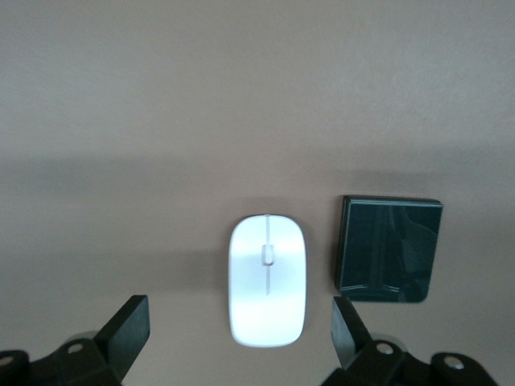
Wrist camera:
The sideways and vertical offset from the gripper's axis to the black phone at column 389, row 248 is 10.7 cm to the right and 1.7 cm up.
Along where the gripper points, the separation between its tips and the black phone at column 389, row 248 is 6.9 cm.
Horizontally, the white mouse at column 267, row 279 is offset from the gripper to the right.
